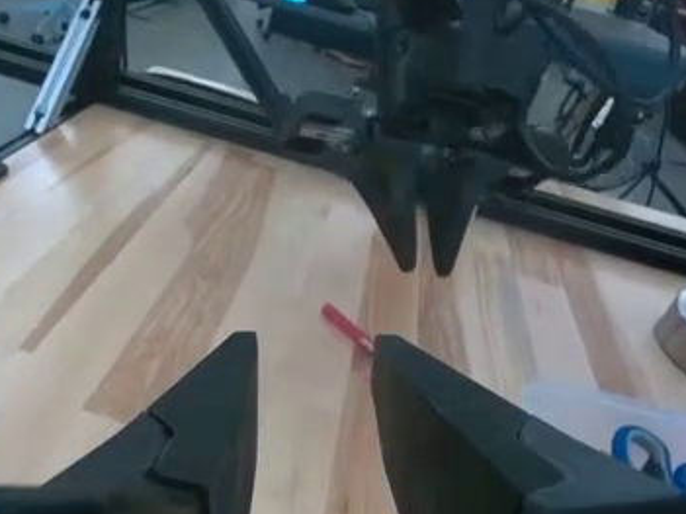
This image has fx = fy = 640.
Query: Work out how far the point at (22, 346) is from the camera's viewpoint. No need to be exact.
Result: roughly 0.34 m
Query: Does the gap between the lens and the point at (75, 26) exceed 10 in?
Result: yep
